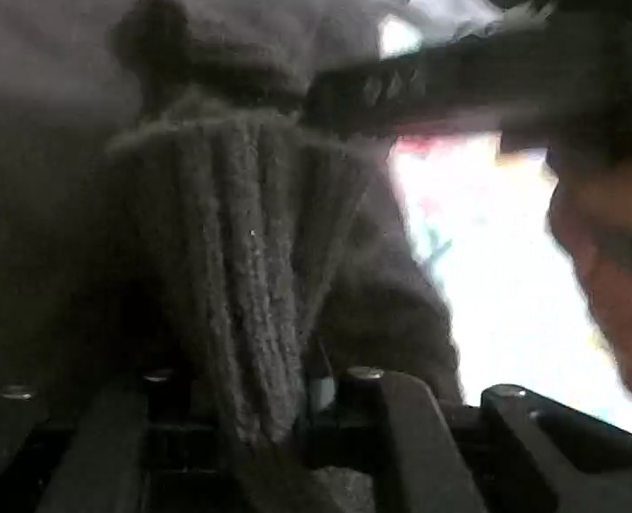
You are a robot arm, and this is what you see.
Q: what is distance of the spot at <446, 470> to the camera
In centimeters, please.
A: 7.6 cm
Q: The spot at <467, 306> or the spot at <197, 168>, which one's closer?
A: the spot at <197, 168>
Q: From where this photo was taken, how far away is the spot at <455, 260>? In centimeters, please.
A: 40.0 cm
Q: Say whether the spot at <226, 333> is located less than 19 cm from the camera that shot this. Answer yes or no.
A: yes
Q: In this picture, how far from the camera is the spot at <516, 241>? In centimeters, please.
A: 48.0 cm
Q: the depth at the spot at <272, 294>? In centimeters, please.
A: 10.6 cm
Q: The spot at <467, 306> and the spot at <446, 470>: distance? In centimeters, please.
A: 31.0 cm
